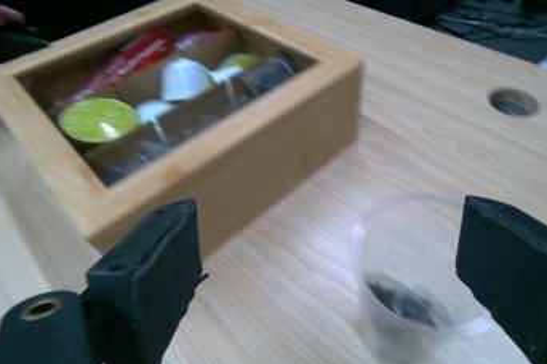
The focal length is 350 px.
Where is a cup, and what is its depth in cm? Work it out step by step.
Pixel: (186, 77)
Endpoints: (162, 79), (210, 79)
Size in the image = 210 − 162 = 48 px
Physical size ≈ 4.2 cm
Distance = focal length × physical size ÷ size in the image = 350 × 4.2 ÷ 48 = 30.6 cm
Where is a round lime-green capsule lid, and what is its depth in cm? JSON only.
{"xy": [96, 120], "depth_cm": 26.7}
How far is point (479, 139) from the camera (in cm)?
33.2
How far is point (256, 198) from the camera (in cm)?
27.2
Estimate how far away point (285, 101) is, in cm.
24.4
